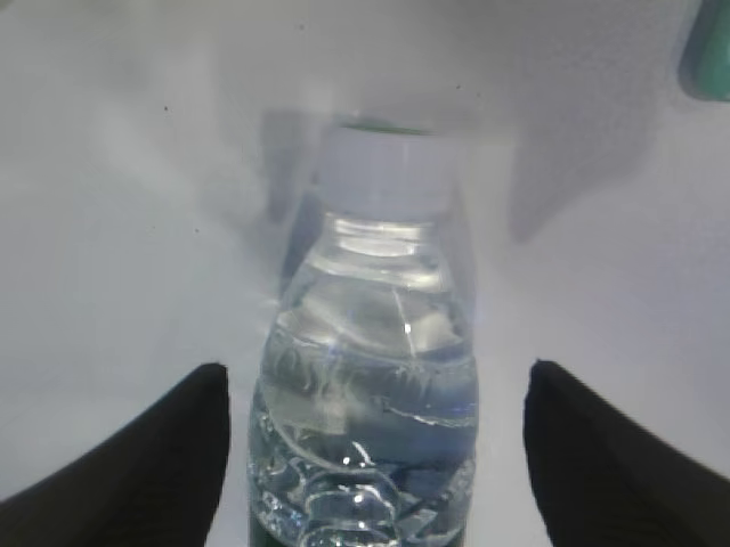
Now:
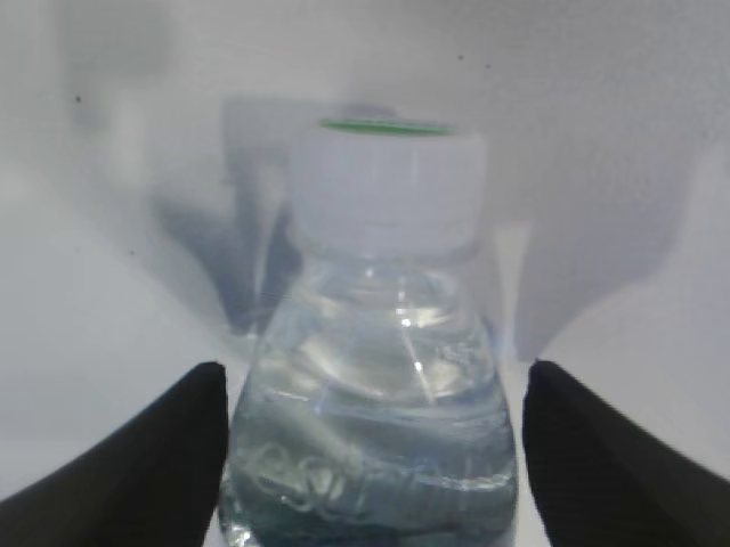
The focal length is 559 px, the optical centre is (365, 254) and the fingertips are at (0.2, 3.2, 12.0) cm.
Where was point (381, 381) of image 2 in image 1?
[377, 333]
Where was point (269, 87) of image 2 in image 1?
[301, 102]
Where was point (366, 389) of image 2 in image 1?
[365, 340]
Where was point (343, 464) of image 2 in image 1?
[347, 408]
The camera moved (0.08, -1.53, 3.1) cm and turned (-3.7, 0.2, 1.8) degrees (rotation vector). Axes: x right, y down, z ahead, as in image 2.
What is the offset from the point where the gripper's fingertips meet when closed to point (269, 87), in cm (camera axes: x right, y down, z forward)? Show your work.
Match in image 1: (301, 102)
Lens distortion: small
Without the rotation = (301, 102) rotated by (3.7, -0.2, -1.8) degrees = (292, 65)
Shift in x = 292 - 269 = 23 px
Pixels from centre = 292 - 365 = -73 px
Depth = (focal length * move right - pixels from centre * move ahead) / shift = (559 * 0.08 - (-73) * 3.1) / 23 = (44.72 - (-226.3)) / 23 = 271.02 / 23 = 11.8 cm
Right of the camera = (x - centre x) * depth / focal length = (269 - 365) * 11.8 / 559 = -2.0 cm
Down from the camera = (y - centre y) * depth / focal length = (87 - 254) * 11.8 / 559 = -3.5 cm
From the fingertips = (right, down, depth) - fingertips = (-2.0, -3.5, 11.8) - (0.2, 3.2, 12.0) = (-2.2, -6.7, -0.2) cm
Between the fingers? no
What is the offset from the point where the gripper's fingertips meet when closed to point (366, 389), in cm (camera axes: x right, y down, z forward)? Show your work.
Match in image 1: (365, 340)
Lens distortion: small
Without the rotation = (365, 340) rotated by (3.7, -0.2, -1.8) degrees = (365, 303)
Shift in y = 303 - 389 = -86 px
Pixels from centre = 303 - 254 = 49 px
Depth = (focal length * move down - pixels from centre * move ahead) / shift = (559 * (-1.53) - 49 * 3.1) / (-86) = (-855.27 - 151.9) / (-86) = -1007.17 / (-86) = 11.7 cm
Right of the camera = (x - centre x) * depth / focal length = (366 - 365) * 11.7 / 559 = 0.0 cm
Down from the camera = (y - centre y) * depth / focal length = (389 - 254) * 11.7 / 559 = 2.8 cm
From the fingertips = (right, down, depth) - fingertips = (0.0, 2.8, 11.7) - (0.2, 3.2, 12.0) = (-0.2, -0.4, -0.3) cm
Between the fingers? yes
